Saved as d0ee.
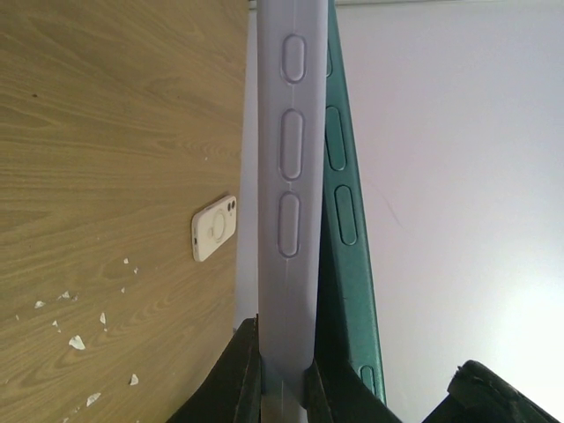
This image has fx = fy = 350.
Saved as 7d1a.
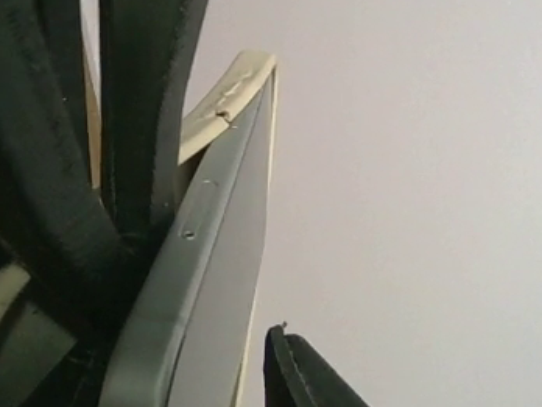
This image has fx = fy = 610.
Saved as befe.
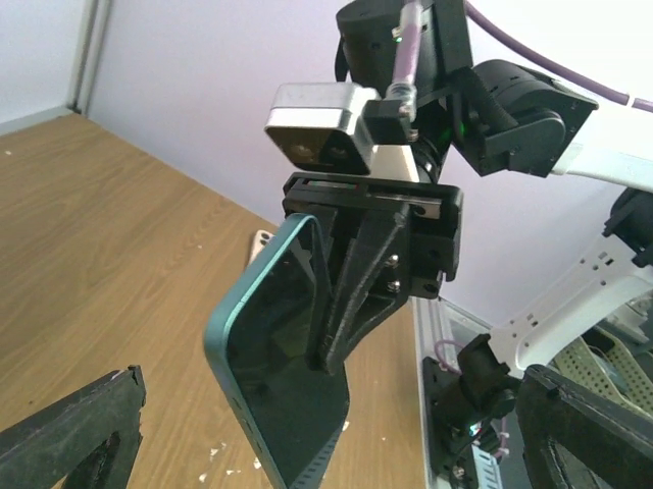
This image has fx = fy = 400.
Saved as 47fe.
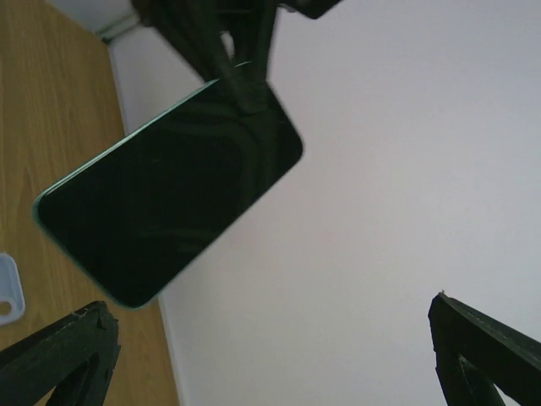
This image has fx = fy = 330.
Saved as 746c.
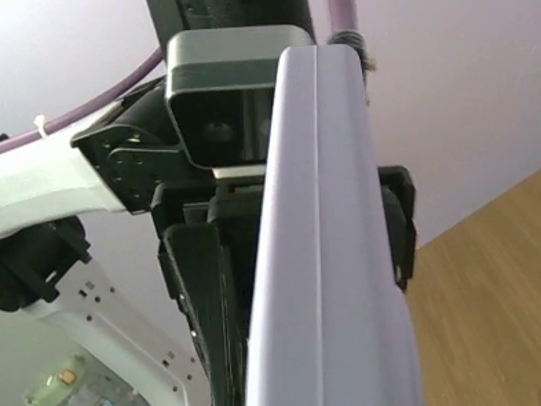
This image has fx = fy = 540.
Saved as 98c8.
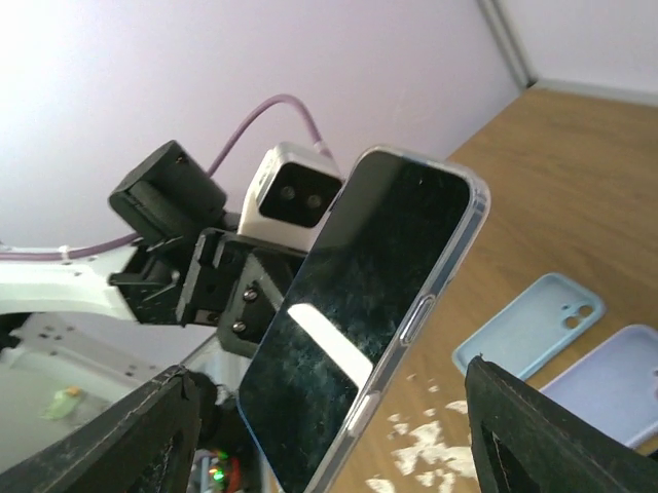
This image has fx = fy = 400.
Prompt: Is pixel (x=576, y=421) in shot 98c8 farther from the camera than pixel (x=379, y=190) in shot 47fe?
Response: No.

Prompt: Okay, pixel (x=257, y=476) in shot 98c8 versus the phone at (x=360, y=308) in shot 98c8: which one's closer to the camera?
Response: The phone at (x=360, y=308) in shot 98c8.

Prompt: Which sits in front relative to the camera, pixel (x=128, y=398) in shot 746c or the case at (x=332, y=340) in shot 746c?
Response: The case at (x=332, y=340) in shot 746c.

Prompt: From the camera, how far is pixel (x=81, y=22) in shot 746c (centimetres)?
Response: 72.8 cm.

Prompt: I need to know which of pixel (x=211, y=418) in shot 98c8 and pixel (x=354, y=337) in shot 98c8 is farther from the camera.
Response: Pixel (x=211, y=418) in shot 98c8.

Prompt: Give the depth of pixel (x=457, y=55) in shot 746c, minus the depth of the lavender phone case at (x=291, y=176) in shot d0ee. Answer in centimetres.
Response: 67.5 cm.

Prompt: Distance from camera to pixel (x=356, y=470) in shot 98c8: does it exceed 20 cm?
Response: Yes.

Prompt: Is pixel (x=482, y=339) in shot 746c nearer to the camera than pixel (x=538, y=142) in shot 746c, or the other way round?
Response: Pixel (x=482, y=339) in shot 746c.

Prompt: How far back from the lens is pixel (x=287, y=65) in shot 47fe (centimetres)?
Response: 60.4 cm.

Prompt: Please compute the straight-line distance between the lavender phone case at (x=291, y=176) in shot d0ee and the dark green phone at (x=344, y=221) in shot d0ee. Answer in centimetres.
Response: 2.1 cm.

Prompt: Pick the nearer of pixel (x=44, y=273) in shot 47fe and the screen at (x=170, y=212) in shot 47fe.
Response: The screen at (x=170, y=212) in shot 47fe.

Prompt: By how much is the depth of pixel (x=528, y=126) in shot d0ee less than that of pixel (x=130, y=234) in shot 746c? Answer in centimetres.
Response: 22.7 cm.

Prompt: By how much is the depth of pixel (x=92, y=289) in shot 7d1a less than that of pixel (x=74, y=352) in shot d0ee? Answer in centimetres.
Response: 23.6 cm.

